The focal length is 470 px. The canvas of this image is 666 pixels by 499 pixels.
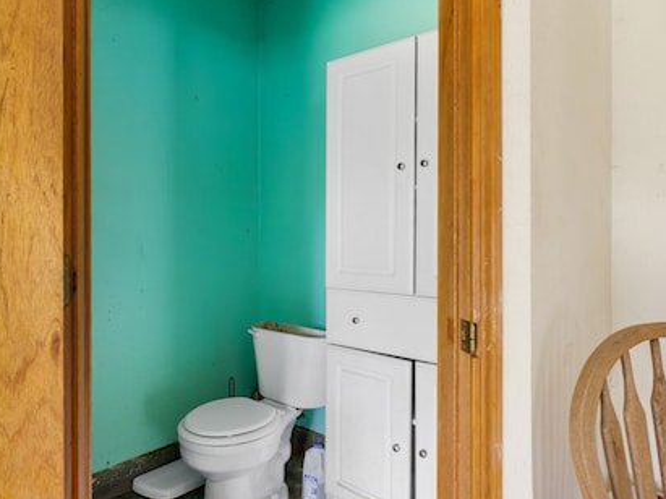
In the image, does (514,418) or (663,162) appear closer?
(514,418)

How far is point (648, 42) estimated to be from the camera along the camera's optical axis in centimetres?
139

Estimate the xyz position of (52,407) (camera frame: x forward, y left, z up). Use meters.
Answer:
(0.57, 0.34, -0.19)

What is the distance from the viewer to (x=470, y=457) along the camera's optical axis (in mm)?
871

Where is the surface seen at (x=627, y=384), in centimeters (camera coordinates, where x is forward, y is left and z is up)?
(81, -50, -23)

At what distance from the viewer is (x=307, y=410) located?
2.42m

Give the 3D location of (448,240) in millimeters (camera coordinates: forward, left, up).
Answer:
(903, -219, 18)

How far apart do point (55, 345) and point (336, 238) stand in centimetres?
141

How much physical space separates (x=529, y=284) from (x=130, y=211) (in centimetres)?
176

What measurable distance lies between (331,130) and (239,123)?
79 centimetres

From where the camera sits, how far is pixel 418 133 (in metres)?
1.71

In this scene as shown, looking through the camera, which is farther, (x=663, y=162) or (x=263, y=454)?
(x=263, y=454)

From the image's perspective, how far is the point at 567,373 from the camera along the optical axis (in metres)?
1.11

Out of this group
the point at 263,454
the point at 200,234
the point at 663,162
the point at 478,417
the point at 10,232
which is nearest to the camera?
the point at 10,232

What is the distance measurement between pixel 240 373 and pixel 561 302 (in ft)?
6.25

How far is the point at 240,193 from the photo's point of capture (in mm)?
2561

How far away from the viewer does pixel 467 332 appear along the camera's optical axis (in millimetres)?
880

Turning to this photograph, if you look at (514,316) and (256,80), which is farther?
(256,80)

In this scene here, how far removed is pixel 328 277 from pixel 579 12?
1.23 meters

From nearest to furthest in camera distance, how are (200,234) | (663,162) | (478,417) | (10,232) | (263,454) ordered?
1. (10,232)
2. (478,417)
3. (663,162)
4. (263,454)
5. (200,234)

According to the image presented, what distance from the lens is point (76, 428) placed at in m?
0.68

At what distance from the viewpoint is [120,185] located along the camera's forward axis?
6.68 ft

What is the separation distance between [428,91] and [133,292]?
1.50 meters
